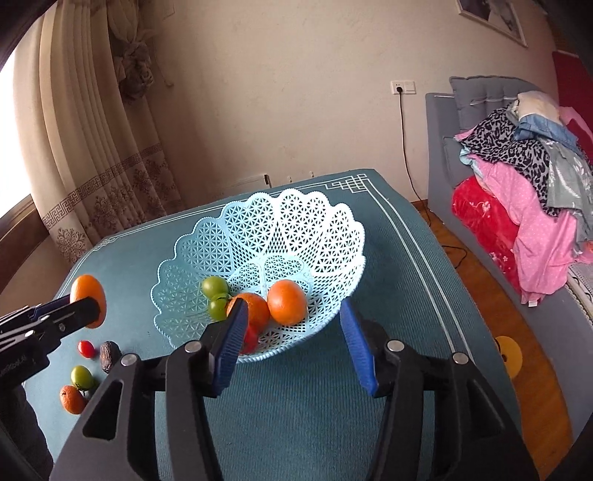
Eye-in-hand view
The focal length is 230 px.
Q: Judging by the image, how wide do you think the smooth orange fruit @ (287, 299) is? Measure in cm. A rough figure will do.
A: 3 centimetres.
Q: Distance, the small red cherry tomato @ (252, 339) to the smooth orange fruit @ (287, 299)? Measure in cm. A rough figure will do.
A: 4 centimetres.
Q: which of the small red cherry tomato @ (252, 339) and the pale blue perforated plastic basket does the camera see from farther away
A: The pale blue perforated plastic basket.
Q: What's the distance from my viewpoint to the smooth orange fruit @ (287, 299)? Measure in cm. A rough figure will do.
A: 18 centimetres.
